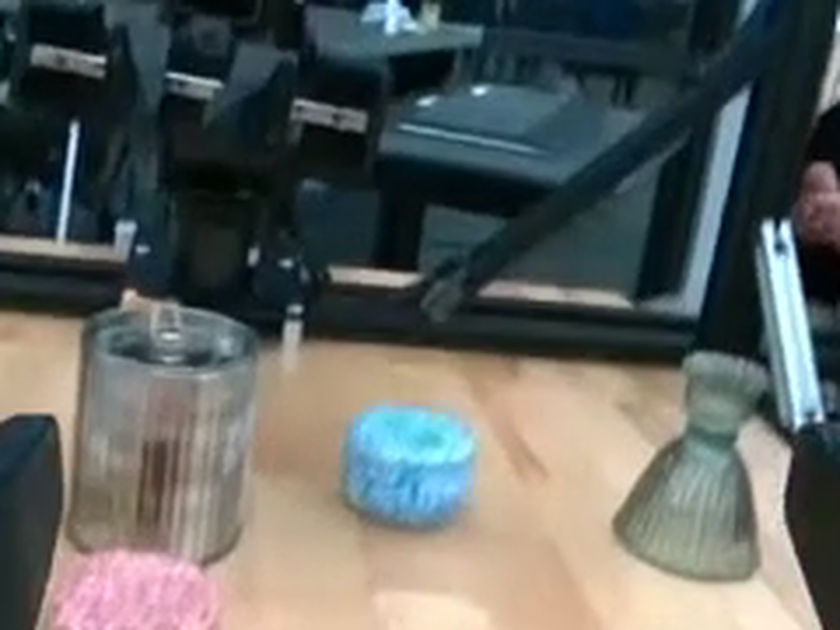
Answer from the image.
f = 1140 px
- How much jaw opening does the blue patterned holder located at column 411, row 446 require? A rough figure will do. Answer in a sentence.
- The real width of the blue patterned holder located at column 411, row 446 is roughly 6 centimetres.
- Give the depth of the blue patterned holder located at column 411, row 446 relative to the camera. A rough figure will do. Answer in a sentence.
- Seen from the camera, the blue patterned holder located at column 411, row 446 lies at a depth of 52 centimetres.
